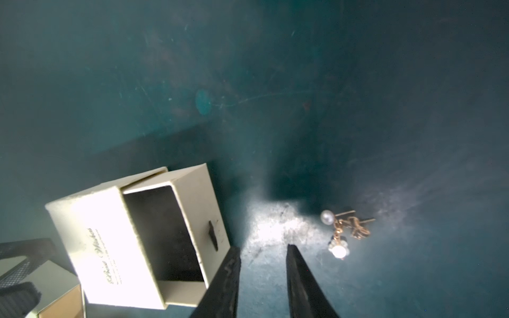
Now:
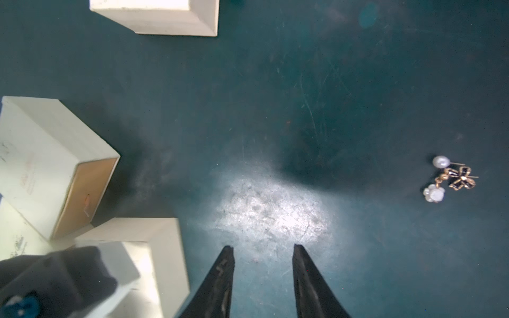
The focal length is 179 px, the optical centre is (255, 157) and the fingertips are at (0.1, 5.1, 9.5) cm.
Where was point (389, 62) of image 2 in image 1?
[240, 136]
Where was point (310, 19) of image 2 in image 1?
[162, 123]
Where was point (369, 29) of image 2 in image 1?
[209, 113]
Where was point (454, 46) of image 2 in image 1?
[287, 101]
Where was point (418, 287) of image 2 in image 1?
out of view
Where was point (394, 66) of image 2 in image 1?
[245, 138]
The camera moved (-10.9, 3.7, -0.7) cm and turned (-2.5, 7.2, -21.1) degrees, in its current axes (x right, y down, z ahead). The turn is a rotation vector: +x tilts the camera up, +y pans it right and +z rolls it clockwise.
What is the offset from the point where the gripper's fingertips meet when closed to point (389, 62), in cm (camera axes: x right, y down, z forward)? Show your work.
Same point in image 1: (240, 136)
Lens distortion: small
Without the rotation = (240, 136) rotated by (2.5, -7.2, 21.1) degrees = (228, 120)
Disparity in x = 228 − 389 = -161 px
Pixels from centre = 228 − 255 = -27 px
Depth = (focal length × move right − pixels from centre × move ahead) / disparity = (179 × (-10.9) − (-27) × (-0.7)) / (-161) = (-1951.1 − 18.9) / (-161) = -1970 / (-161) = 12.2 cm
Right of the camera ≈ 9.2 cm
Down from the camera ≈ -6.0 cm
Offset = (right, down, depth) − fingertips = (9.2, -6.0, 12.2) − (0.1, 5.1, 9.5) = (9.1, -11.1, 2.7) cm
Is that point where the fingertips would close? no
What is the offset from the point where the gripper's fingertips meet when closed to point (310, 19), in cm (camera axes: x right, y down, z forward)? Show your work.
Same point in image 1: (162, 123)
Lens distortion: small
Without the rotation = (162, 123) rotated by (2.5, -7.2, 21.1) degrees = (153, 74)
Disparity in x = 153 − 310 = -157 px
Pixels from centre = 153 − 255 = -102 px
Depth = (focal length × move right − pixels from centre × move ahead) / disparity = (179 × (-10.9) − (-102) × (-0.7)) / (-157) = (-1951.1 − 71.4) / (-157) = -2022.5 / (-157) = 12.9 cm
Right of the camera ≈ 4.0 cm
Down from the camera ≈ -9.3 cm
Offset = (right, down, depth) − fingertips = (4.0, -9.3, 12.9) − (0.1, 5.1, 9.5) = (3.9, -14.4, 3.4) cm
Is that point where the fingertips would close? no
